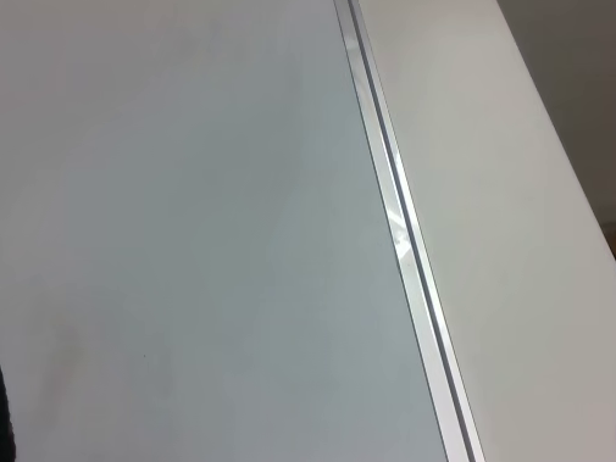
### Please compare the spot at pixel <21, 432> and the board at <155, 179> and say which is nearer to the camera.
the spot at pixel <21, 432>

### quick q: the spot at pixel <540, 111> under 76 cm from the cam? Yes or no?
yes

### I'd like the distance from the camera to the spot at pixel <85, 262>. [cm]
around 43.5 cm

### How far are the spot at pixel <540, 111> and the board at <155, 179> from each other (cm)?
around 27.6 cm

